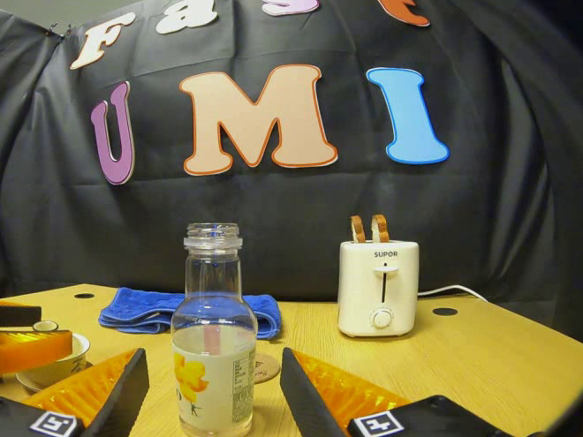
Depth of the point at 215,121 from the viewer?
0.660 meters
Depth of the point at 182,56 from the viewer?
0.688 meters
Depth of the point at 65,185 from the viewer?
0.697 meters
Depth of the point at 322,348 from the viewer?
0.376 meters
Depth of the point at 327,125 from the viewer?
0.640 meters
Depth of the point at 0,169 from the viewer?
0.589 meters
